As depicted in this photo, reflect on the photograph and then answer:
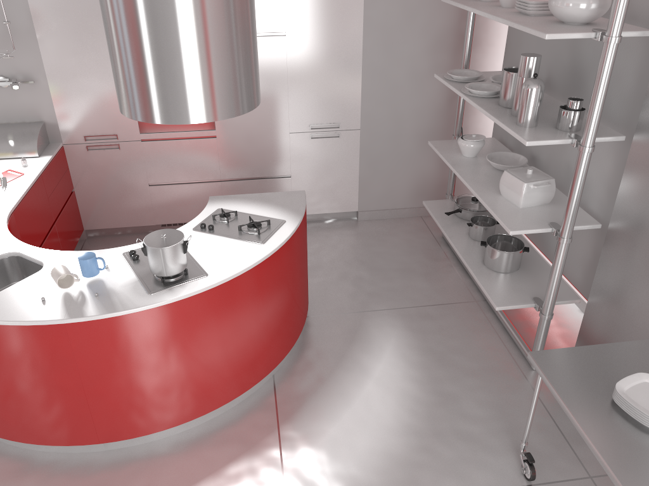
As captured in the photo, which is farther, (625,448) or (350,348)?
(350,348)

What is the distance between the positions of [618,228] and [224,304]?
2076 mm

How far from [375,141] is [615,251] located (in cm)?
234

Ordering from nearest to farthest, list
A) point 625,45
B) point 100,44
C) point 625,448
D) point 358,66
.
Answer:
point 625,448 → point 625,45 → point 100,44 → point 358,66

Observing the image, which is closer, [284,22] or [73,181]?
[284,22]

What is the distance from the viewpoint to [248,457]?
2884 mm

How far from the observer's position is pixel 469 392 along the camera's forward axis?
10.8 feet

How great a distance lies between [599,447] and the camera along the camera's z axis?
2090mm

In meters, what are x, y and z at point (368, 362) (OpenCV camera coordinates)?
(0.27, 0.75, 3.50)

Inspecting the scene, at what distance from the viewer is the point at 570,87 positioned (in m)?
3.40

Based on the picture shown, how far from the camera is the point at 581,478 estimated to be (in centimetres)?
277

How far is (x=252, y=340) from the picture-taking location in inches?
120

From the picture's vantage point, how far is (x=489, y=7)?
3342 millimetres

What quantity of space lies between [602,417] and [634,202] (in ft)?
3.79

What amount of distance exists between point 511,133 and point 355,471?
1.91 metres

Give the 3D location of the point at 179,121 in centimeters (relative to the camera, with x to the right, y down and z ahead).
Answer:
(-61, -51, 235)

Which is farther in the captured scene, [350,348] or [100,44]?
[100,44]

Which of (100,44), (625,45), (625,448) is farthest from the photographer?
(100,44)

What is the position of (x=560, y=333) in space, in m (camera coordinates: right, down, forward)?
(1.57, 0.60, 3.74)

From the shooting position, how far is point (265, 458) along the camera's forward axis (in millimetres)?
2878

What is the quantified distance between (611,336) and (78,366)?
2.74 meters

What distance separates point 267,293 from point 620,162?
2011mm

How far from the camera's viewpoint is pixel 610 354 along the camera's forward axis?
254cm
